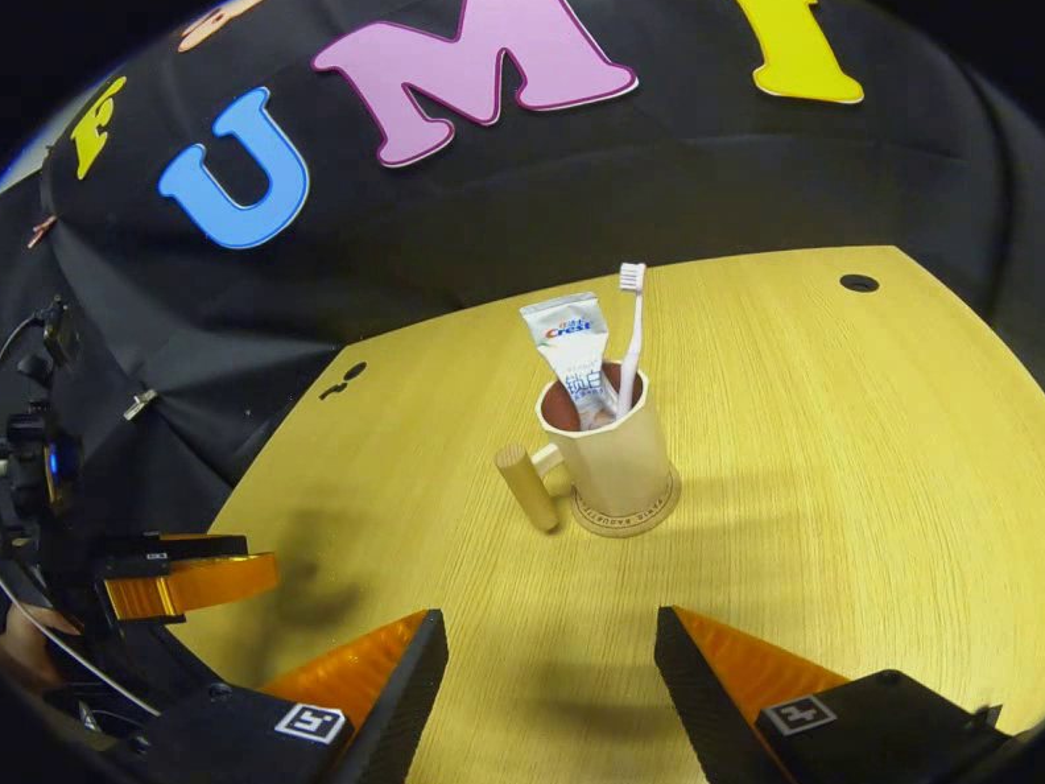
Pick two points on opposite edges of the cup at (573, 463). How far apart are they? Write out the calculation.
Actual size ≈ 10.4 cm
Edges: (507, 485), (662, 436)
Size in pixels = √((662 - 507)² + (485 - 436)²) = 163 px
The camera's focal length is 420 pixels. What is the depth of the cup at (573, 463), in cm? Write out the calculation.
Depth = focal length × actual size / size in pixels = 420 × 10.4 / 163 = 26.8 cm
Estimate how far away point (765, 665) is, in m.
0.09
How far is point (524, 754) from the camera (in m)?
0.19
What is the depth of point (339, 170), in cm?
45.1
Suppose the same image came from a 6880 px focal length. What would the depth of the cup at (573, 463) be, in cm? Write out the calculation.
Depth = focal length × actual size / size in pixels = 6880 × 10.4 / 163 = 439.0 cm
